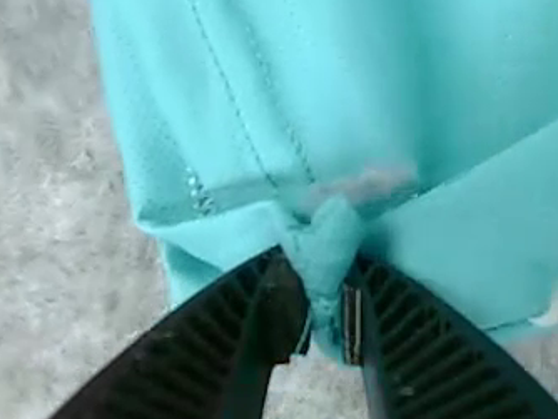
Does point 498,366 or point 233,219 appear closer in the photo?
point 498,366

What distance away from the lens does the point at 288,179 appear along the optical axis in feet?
0.479

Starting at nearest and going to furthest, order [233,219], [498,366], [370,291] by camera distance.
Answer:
[498,366] → [370,291] → [233,219]

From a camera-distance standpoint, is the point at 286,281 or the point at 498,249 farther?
the point at 498,249

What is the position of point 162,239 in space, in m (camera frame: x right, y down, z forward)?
(-0.022, 0.006, 0.152)

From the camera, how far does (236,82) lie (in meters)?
0.143

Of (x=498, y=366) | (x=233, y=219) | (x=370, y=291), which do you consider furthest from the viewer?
(x=233, y=219)

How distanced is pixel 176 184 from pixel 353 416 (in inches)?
2.65

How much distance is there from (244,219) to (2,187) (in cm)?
5.7

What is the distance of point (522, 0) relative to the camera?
13.5 cm

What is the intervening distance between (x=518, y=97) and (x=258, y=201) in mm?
54

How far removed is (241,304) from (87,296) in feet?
0.217

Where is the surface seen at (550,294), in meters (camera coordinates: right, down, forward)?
(0.054, 0.017, 0.149)

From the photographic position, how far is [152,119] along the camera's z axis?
147mm

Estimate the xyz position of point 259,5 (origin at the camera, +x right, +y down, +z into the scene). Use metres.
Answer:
(-0.004, -0.038, 0.140)

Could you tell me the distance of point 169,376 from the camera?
0.100 m

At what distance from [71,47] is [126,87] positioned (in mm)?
17

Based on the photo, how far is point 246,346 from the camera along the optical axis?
4.22 inches

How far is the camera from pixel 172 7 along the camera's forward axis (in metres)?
0.141

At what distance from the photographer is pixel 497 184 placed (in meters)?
0.143

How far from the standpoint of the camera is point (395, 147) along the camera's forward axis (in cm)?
14.3
